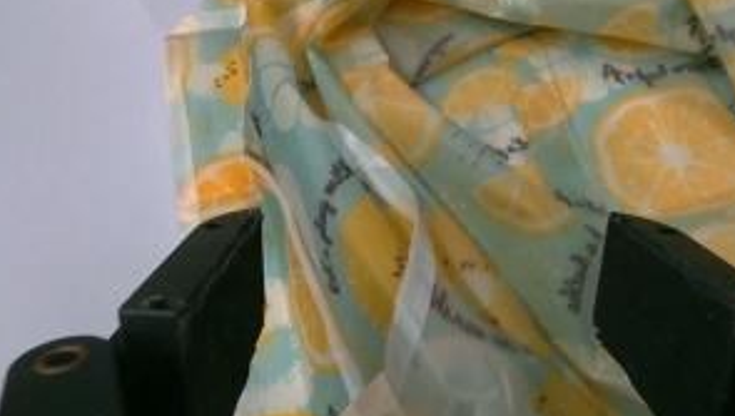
Prompt: Compute the depth of the bag at x=599, y=93 in camera coordinates.
A) 7.6 inches
B) 5.1 inches
Response: A

Prompt: The spot at pixel x=120, y=372 and the spot at pixel x=292, y=409: which is further from the camera?
A) the spot at pixel x=120, y=372
B) the spot at pixel x=292, y=409
Response: B

Prompt: distance camera the spot at pixel x=494, y=6
A) 7.6 inches
B) 3.2 inches
C) 11.7 inches
D) 4.9 inches
Response: A

Prompt: Of the spot at pixel x=208, y=310 and the spot at pixel x=526, y=315, which is a longer way from the camera?
A) the spot at pixel x=526, y=315
B) the spot at pixel x=208, y=310
Response: A

Prompt: depth of the spot at pixel x=419, y=38
A) 15.5 inches
B) 30.1 inches
C) 8.0 inches
Response: C

Prompt: In three-dimensional space, how far apart are the bag at x=599, y=93 and the spot at pixel x=494, y=6?
A) 1.9 inches
B) 1.2 inches
C) 4.8 inches
D) 3.0 inches
Response: A

